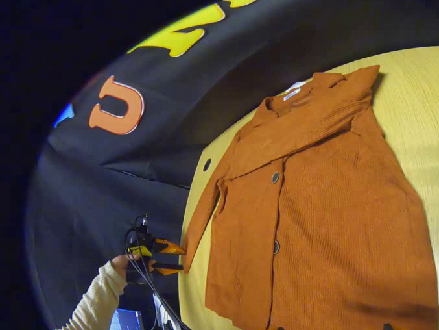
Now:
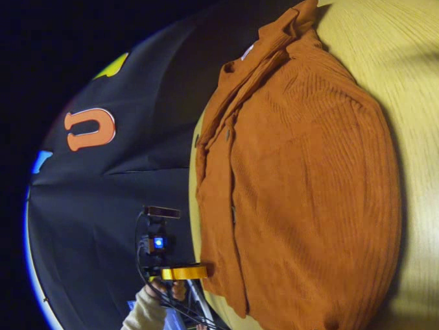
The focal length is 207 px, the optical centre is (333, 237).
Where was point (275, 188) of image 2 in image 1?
[335, 234]
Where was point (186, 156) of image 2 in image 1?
[187, 176]
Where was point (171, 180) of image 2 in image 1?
[165, 195]
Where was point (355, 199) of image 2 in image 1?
[400, 250]
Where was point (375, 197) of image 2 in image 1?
[412, 250]
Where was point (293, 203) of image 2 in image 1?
[352, 247]
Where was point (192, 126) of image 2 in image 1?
[201, 147]
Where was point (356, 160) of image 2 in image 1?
[403, 229]
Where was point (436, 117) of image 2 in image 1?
out of view
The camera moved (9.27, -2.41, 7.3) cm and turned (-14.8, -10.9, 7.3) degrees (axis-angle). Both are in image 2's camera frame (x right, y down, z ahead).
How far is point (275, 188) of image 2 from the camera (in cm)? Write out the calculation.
Match in image 1: (335, 234)
Lens distortion: too large to triangulate
Estimated depth ≈ 16.4 cm
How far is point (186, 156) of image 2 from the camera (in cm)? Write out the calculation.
Match in image 1: (187, 176)
Lens distortion: too large to triangulate
Estimated depth ≈ 72.1 cm
